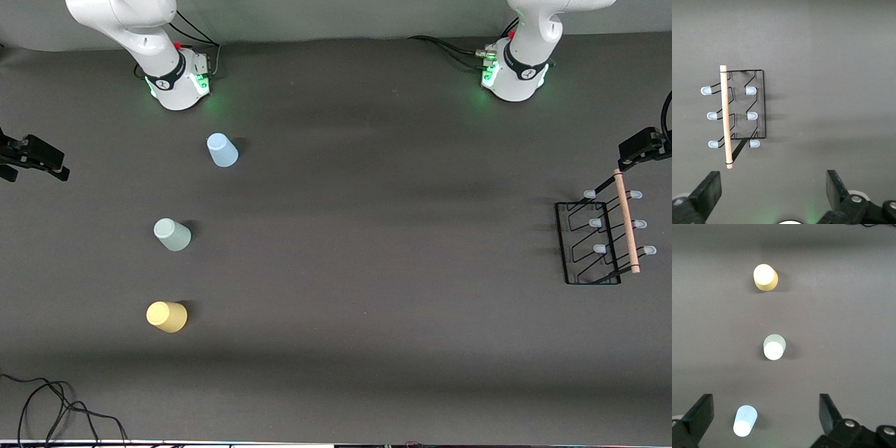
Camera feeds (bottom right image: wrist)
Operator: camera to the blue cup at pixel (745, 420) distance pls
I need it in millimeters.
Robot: 585 mm.
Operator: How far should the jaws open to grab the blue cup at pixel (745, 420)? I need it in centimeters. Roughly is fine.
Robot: Roughly 7 cm.
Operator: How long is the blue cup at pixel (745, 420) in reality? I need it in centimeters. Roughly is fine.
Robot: 10 cm end to end.
